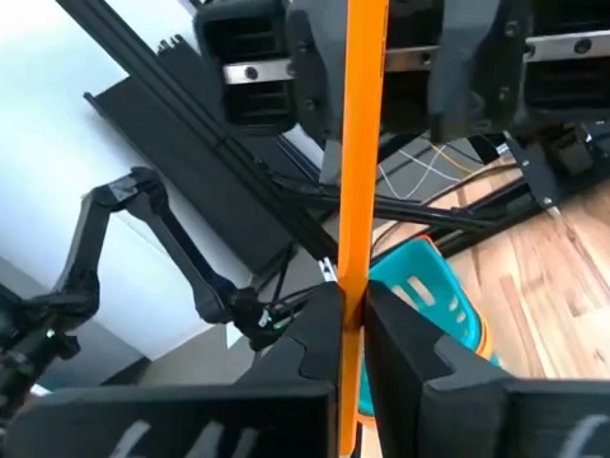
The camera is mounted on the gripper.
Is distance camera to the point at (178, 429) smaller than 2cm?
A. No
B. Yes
A. No
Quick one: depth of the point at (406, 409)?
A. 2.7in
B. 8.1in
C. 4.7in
A. 2.7in
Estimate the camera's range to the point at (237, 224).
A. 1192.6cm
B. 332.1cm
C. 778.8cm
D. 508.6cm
B. 332.1cm
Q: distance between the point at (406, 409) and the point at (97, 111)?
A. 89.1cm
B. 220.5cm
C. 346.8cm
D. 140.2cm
C. 346.8cm
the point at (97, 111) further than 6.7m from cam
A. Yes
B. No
B. No
